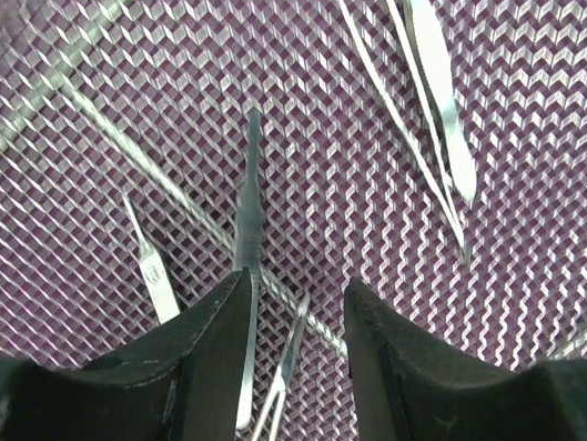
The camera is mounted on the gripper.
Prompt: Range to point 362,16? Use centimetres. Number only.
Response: 14

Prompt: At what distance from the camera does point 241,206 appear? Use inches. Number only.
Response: 6

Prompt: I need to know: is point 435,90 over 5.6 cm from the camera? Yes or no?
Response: yes

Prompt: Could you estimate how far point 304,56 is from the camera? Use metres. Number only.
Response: 0.14

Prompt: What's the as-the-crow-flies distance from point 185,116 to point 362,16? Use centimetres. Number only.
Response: 7

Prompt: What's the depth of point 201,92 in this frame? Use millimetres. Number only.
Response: 144

